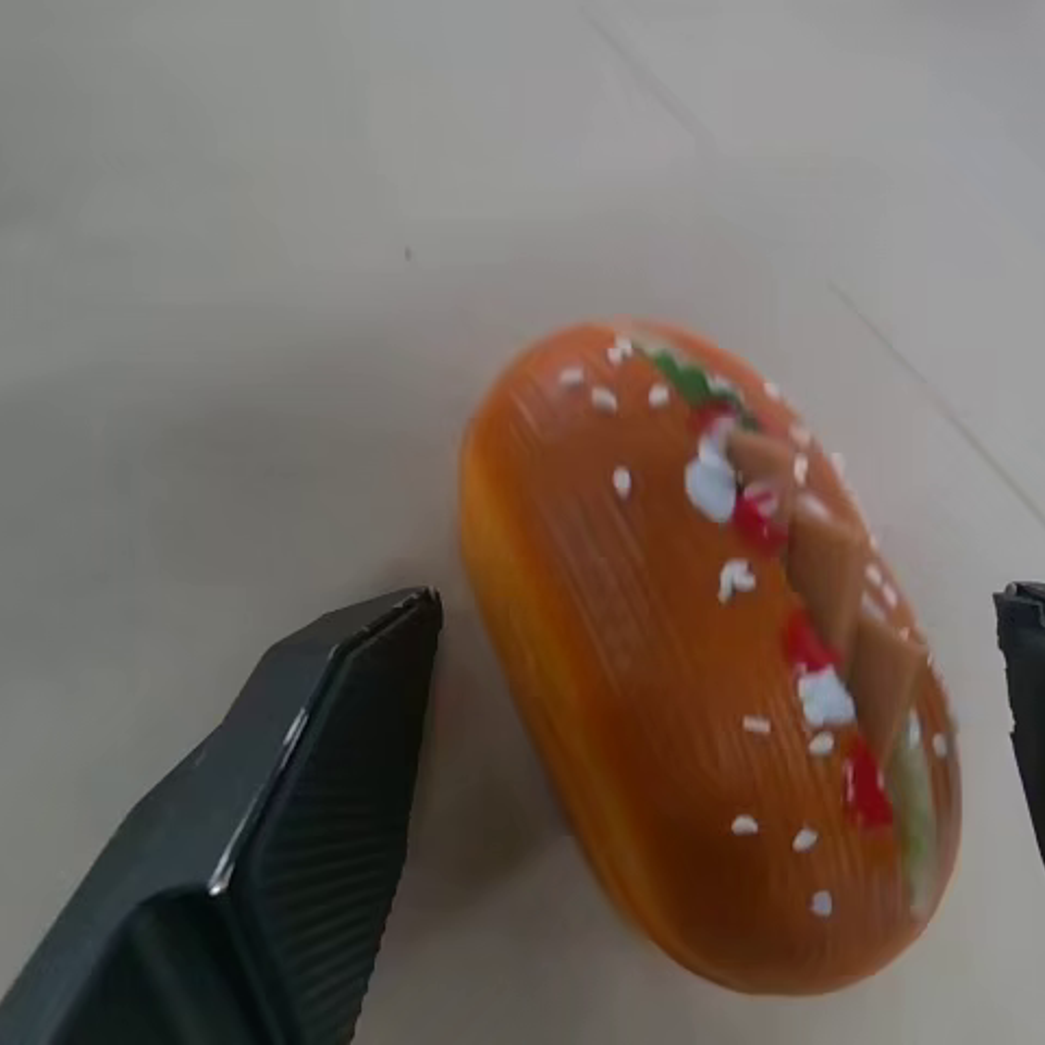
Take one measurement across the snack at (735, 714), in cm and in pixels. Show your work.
Physical size ≈ 7.6 cm
Opposite edges: (552, 333), (862, 977)
Apparent size = √((862 − 552)² + (977 − 333)²) = 715 px
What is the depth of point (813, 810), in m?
0.080
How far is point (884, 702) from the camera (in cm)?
8.4
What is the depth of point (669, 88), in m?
0.173
